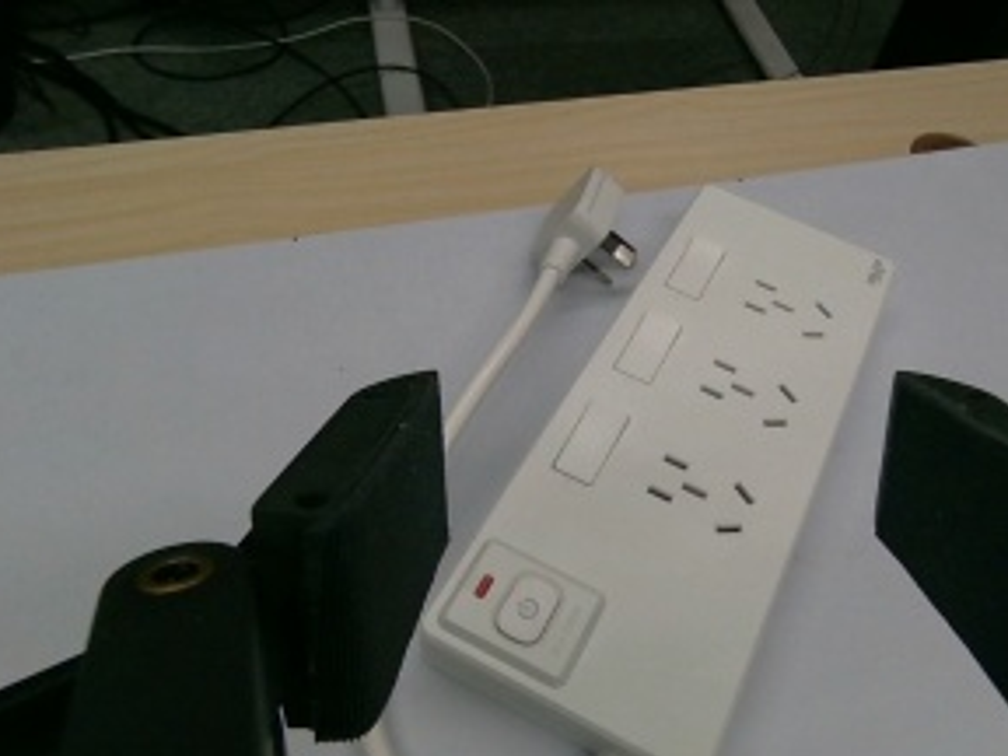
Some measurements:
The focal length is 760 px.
Operator: For the power strip, is its width over 0.2 meters? (yes/no)
Robot: No.
Operator: Compare the power strip with the plug near (x=579, y=239): which one is closer to the camera?
Robot: power strip
Operator: Using depth, how far is the plug near (x=579, y=239) from the power strip near (x=593, y=617) in metres? Digits only.
Robot: 0.148
